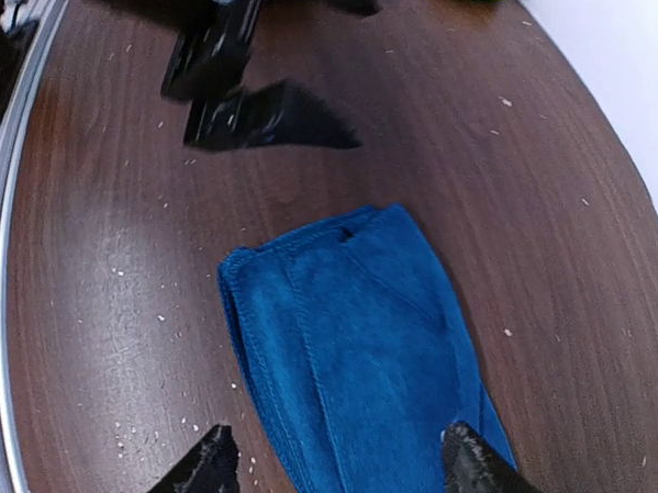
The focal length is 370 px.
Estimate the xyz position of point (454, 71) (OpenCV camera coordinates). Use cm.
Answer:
(13.9, -19.4, 36.8)

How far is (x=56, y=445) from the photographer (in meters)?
0.21

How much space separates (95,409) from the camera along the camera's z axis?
221mm

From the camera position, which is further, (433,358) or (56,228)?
(56,228)

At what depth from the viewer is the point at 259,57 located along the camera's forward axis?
1.142 feet

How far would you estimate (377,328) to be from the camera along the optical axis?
0.823ft

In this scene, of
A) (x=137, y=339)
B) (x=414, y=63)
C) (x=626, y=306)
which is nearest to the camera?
(x=137, y=339)

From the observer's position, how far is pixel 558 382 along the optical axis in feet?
0.85

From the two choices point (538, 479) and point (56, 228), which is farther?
point (56, 228)

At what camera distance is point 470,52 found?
38.5 cm

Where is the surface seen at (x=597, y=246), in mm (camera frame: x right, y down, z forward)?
(269, 0, 307)

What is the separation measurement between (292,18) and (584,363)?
471 mm

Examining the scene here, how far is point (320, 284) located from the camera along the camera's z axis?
260mm

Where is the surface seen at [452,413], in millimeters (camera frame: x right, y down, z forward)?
(86, 117, 234)

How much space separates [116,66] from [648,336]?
0.64 m

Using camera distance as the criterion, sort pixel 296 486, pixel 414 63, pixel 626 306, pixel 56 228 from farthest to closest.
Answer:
pixel 414 63 > pixel 626 306 > pixel 56 228 > pixel 296 486

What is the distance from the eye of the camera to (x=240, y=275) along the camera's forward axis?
0.25 m

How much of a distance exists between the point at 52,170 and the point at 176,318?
0.663 ft

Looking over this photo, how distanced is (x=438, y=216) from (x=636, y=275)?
9.53 inches

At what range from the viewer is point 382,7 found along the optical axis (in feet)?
1.32

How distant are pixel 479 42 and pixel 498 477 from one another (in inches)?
18.87

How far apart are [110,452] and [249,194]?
230 mm
